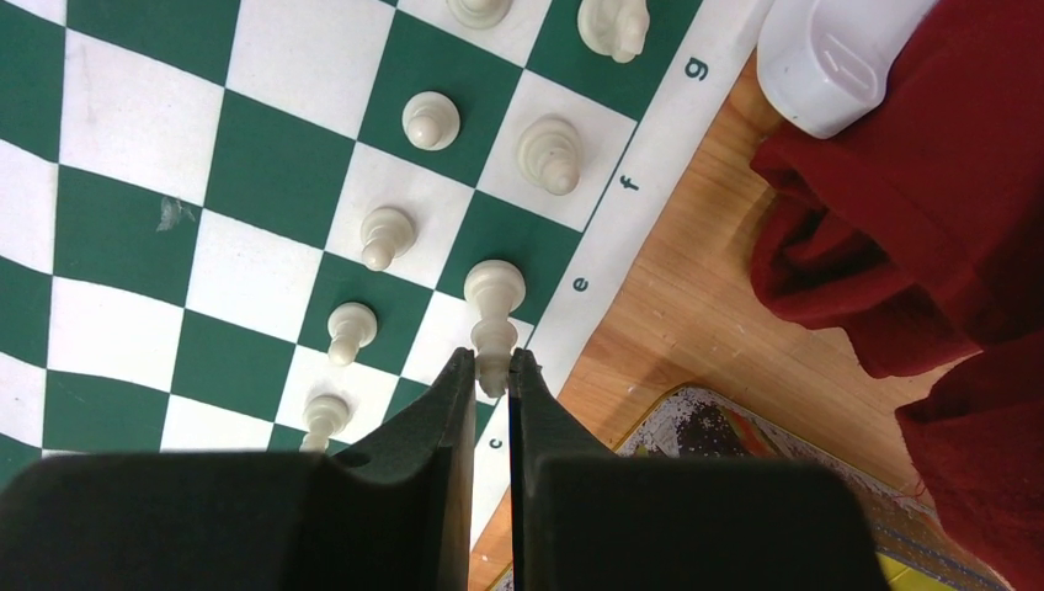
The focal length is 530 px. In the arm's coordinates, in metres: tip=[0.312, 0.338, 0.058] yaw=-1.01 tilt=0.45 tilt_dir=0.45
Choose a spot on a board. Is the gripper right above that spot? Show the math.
Board: pixel (204, 147)
Spot straight below the gripper: (495, 331)
Offset right in the picture ≈ -0.081 m
Offset up in the picture ≈ 0.055 m
Picture right, in the arm's axes = (cos(yaw), sin(yaw)) = (cos(-1.01), sin(-1.01)) = (0.532, -0.847)
Picture up, in the arm's axes = (-sin(yaw), cos(yaw)) = (0.847, 0.532)
Move = offset right × picture right + offset up × picture up = -0.081 × (0.532, -0.847) + 0.055 × (0.847, 0.532) = (0.003, 0.098) m
Goal = tip + move = (0.312, 0.338) + (0.003, 0.098) = (0.315, 0.436) m
Length of the move = √(0.003² + 0.098²) = 0.098 m
Lined up (within 0.02 m)? 0.098 ≥ 0.02, so no
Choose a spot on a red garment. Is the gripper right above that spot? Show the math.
Red garment: pixel (900, 245)
Spot straight below the gripper: (495, 331)
Offset right in the picture ≈ 0.092 m
Offset up in the picture ≈ 0.040 m
Picture right, in the arm's axes = (cos(yaw), sin(yaw)) = (cos(-1.01), sin(-1.01)) = (0.532, -0.847)
Picture up, in the arm's axes = (-sin(yaw), cos(yaw)) = (0.847, 0.532)
Move = offset right × picture right + offset up × picture up = 0.092 × (0.532, -0.847) + 0.040 × (0.847, 0.532) = (0.083, -0.057) m
Goal = tip + move = (0.312, 0.338) + (0.083, -0.057) = (0.395, 0.281) m
Length of the move = √(0.083² + (-0.057)²) = 0.101 m
Lined up (within 0.02 m)? 0.101 ≥ 0.02, so no
